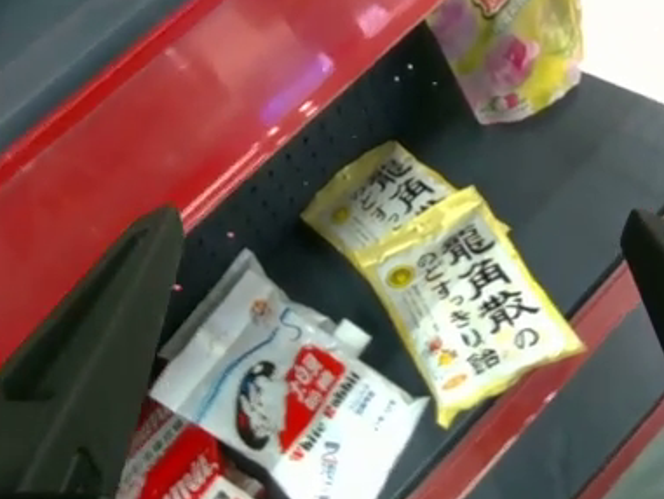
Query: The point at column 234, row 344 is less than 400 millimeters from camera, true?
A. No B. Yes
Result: A.
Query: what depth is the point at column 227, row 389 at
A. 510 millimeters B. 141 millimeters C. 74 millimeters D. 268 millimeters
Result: A.
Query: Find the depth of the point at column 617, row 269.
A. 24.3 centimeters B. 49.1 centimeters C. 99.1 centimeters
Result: B.
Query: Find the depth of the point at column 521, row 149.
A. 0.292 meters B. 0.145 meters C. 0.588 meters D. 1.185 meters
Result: C.
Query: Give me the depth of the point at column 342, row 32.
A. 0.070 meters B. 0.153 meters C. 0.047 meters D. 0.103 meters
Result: B.
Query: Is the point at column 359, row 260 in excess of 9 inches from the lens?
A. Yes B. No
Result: A.
